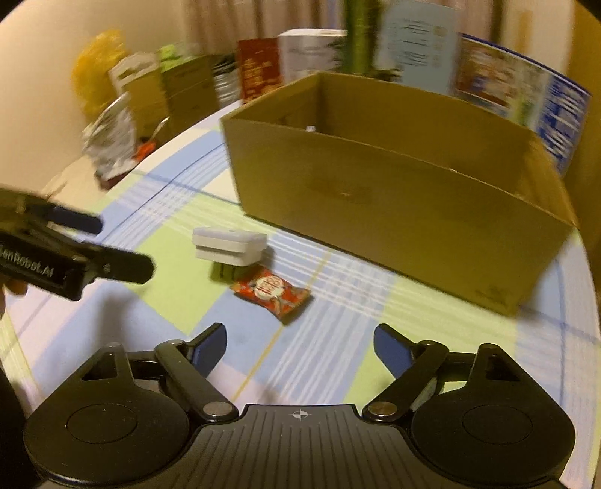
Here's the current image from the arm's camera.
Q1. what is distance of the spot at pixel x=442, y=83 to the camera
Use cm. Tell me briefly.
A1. The spot at pixel x=442, y=83 lies at roughly 37.2 cm from the camera.

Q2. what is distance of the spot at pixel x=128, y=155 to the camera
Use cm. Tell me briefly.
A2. The spot at pixel x=128, y=155 lies at roughly 94.2 cm from the camera.

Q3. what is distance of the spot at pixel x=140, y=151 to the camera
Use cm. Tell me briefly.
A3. The spot at pixel x=140, y=151 lies at roughly 95.2 cm from the camera.

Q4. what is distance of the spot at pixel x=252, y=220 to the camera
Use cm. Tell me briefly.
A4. The spot at pixel x=252, y=220 lies at roughly 33.3 cm from the camera.

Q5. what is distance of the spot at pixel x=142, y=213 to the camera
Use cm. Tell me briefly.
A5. The spot at pixel x=142, y=213 lies at roughly 35.5 cm from the camera.

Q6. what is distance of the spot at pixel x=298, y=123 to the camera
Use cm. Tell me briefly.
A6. The spot at pixel x=298, y=123 lies at roughly 36.2 cm from the camera.

